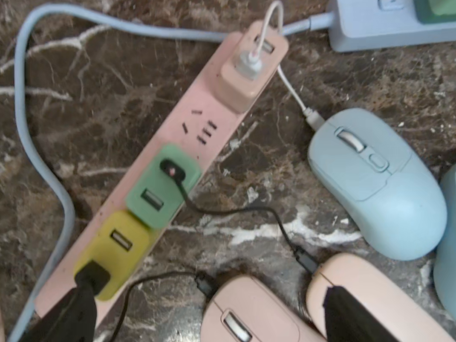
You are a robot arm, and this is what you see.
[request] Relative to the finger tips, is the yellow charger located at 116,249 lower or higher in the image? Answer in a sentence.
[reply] The yellow charger located at 116,249 is higher in the image.
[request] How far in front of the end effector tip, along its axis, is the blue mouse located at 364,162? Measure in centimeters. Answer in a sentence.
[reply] The fingertips would draw level with the blue mouse located at 364,162 after a forward move of 10.2 cm.
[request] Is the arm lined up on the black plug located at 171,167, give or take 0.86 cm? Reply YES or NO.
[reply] NO
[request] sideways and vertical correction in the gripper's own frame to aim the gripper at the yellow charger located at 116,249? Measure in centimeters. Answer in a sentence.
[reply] The sideways and vertical offset from the gripper's axis to the yellow charger located at 116,249 is 4.5 cm to the left and 2.4 cm down.
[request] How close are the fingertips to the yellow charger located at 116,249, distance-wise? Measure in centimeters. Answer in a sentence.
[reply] The distance separating the yellow charger located at 116,249 from the fingertips is 6.9 cm.
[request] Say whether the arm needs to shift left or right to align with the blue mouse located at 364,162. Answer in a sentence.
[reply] With respect to the fingers, the blue mouse located at 364,162 is located on the right.
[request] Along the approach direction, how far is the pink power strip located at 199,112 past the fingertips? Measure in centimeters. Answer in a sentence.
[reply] To be level with the pink power strip located at 199,112, the gripper must still advance 12.9 cm.
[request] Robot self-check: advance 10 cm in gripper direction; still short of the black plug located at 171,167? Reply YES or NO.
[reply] NO
